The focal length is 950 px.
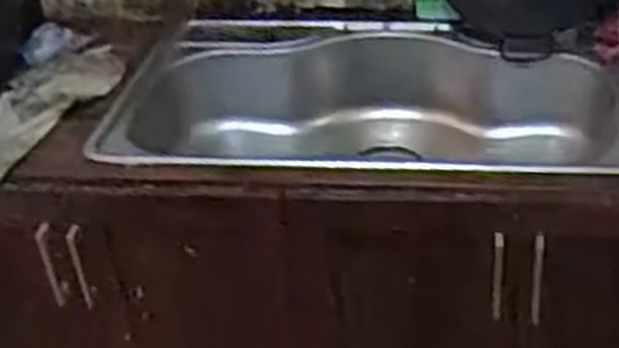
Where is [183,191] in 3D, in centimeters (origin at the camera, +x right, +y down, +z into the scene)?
(-20.0, 2.9, 154.4)

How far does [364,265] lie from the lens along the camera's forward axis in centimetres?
157.8

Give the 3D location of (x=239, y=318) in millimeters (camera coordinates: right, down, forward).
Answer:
(-119, 248, 1641)

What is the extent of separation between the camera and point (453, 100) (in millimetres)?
1766

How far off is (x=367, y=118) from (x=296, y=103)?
0.15 meters

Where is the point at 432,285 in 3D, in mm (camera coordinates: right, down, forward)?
(200, 182, 1532)

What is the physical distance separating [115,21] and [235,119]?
375mm

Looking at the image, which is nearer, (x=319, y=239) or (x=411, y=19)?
(x=319, y=239)

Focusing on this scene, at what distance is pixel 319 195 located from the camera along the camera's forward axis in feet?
5.04

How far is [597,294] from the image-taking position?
1408 mm

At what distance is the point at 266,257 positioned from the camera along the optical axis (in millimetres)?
1597

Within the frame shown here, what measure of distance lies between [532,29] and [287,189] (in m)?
0.52

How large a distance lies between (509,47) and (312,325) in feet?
1.97

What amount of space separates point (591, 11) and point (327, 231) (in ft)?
1.95

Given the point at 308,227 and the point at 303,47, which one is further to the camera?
the point at 303,47

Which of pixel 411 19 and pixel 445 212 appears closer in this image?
pixel 445 212

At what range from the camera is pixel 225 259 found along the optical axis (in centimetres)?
160.9

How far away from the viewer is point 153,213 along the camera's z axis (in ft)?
5.14

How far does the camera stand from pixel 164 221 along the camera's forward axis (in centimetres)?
157.6

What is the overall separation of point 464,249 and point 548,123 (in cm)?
33.8

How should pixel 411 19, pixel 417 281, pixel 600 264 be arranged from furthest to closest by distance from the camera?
pixel 411 19
pixel 417 281
pixel 600 264

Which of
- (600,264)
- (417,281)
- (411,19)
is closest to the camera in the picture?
(600,264)

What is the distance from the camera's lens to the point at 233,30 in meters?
1.88
